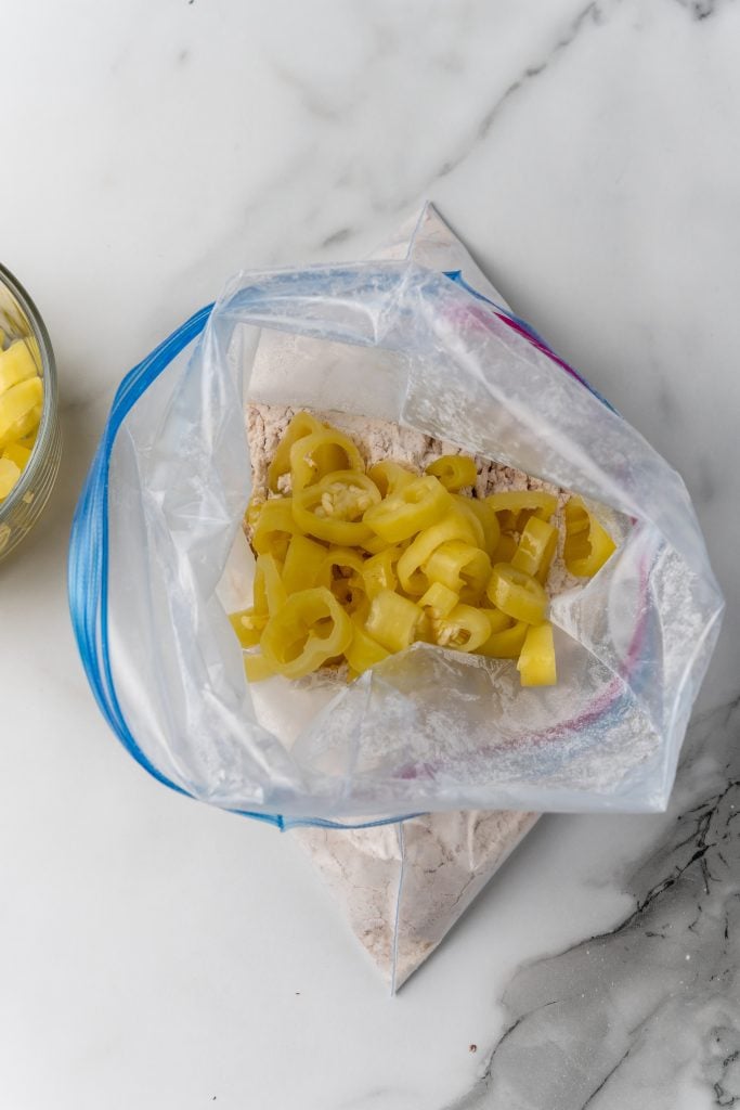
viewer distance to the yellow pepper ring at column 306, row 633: 56cm
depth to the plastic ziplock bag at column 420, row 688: 56cm
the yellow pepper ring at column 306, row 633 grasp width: 3cm
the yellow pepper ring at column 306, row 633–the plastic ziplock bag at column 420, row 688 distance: 4cm
